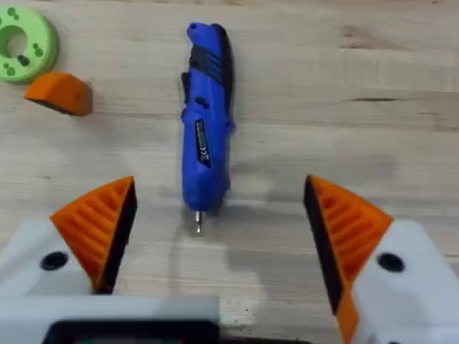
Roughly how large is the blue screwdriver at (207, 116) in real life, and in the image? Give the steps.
Actual span ≈ 19.7 cm
Endpoints: (207, 25), (207, 210)
Span in the image = 210 - 25 = 185 px
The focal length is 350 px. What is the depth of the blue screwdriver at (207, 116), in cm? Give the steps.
Depth = focal length * actual span / span in the image = 350 * 19.7 / 185 = 37.3 cm
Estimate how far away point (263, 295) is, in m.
0.396
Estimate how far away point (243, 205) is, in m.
0.400
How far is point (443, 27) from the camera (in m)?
0.396
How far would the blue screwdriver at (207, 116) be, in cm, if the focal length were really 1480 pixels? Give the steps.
Depth = focal length * actual span / span in the image = 1480 * 19.7 / 185 = 157.6 cm
